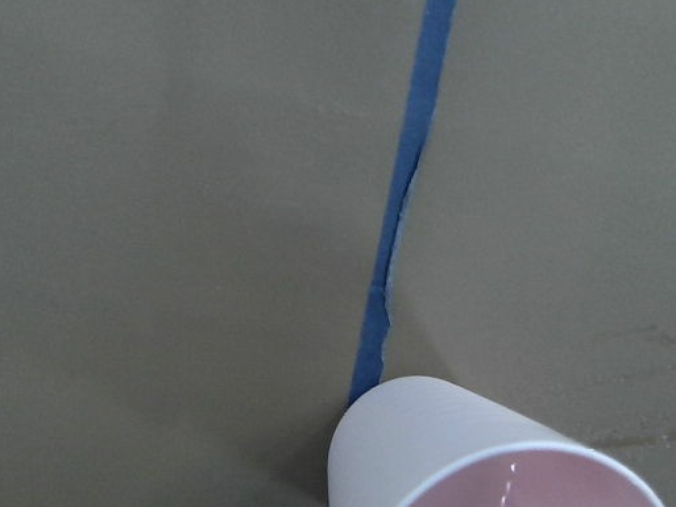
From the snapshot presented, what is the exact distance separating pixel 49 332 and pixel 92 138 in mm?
63

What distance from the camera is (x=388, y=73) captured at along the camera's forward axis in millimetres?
201

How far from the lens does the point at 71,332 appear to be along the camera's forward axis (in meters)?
0.193

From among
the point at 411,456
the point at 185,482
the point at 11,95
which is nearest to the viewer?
the point at 411,456

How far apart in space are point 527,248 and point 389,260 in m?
0.049

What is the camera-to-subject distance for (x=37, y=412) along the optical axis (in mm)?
194

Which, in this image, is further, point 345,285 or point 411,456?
point 345,285

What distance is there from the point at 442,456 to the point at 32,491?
0.136 m

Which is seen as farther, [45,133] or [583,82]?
[583,82]

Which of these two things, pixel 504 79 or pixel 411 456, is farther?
pixel 504 79

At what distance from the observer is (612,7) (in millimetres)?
211

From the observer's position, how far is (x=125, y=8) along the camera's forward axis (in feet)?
0.611

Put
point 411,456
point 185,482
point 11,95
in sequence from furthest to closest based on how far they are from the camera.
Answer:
point 185,482, point 11,95, point 411,456

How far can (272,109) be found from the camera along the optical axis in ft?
0.644

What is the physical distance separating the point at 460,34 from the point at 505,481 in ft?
0.500

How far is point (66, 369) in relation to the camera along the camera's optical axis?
0.194 metres

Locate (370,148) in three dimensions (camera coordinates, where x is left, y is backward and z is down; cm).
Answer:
(-1.1, -20.3, -3.5)

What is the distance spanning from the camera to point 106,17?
18.6 centimetres

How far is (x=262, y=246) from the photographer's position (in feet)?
0.657

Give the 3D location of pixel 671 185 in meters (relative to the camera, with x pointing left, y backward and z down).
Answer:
(-0.119, -0.221, -0.024)

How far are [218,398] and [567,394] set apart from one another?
4.83 inches

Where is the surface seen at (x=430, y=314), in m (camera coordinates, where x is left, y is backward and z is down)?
(-0.031, -0.211, 0.021)
